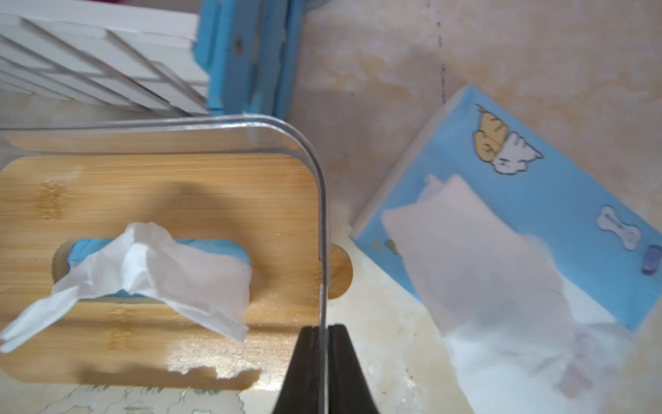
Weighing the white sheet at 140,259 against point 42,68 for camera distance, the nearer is the white sheet at 140,259.
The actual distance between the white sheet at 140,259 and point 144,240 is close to 0.8 cm.
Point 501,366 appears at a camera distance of 11.9 cm.
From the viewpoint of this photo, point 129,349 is 13.0 cm away.
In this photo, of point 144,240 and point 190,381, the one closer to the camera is point 144,240.
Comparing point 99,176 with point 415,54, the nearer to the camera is point 99,176.
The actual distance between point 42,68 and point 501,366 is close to 27.0 cm.
